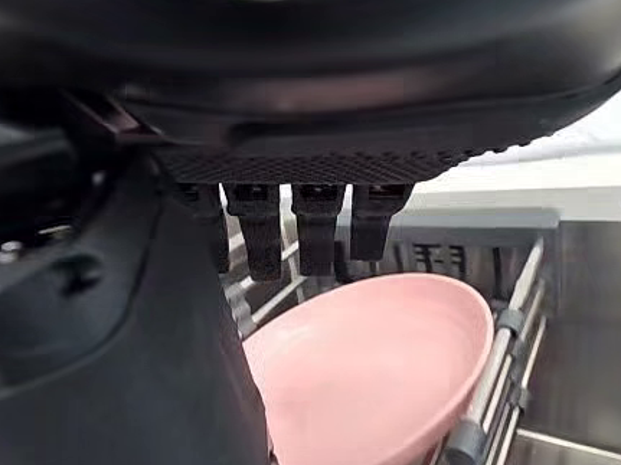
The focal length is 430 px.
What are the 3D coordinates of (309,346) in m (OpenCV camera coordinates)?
(-0.001, 0.090, 0.347)

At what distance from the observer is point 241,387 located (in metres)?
0.079

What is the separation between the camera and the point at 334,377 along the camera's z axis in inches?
12.40

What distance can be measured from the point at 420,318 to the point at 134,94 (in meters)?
0.298

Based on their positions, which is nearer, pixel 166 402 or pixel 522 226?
pixel 166 402

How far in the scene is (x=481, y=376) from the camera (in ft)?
0.752

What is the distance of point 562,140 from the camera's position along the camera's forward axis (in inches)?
18.42

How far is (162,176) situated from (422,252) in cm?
38.2

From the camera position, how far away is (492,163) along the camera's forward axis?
49.1 centimetres

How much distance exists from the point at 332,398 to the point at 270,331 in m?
0.084

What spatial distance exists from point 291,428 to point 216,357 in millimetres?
237

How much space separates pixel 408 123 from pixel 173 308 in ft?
0.144

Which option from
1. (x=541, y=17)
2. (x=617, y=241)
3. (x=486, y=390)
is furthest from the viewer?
(x=617, y=241)

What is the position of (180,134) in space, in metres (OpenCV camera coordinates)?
(-0.018, -0.014, 0.061)

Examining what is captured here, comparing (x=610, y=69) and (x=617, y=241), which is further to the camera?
(x=617, y=241)

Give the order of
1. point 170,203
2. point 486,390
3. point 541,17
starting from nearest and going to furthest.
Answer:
point 541,17
point 170,203
point 486,390

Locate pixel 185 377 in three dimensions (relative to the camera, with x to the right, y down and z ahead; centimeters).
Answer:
(-1.9, 2.2, 6.7)

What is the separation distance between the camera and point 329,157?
7.9 centimetres

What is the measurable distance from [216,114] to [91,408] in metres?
0.041

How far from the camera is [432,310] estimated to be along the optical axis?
1.044 feet

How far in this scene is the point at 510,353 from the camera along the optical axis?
0.792ft

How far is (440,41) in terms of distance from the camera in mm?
49
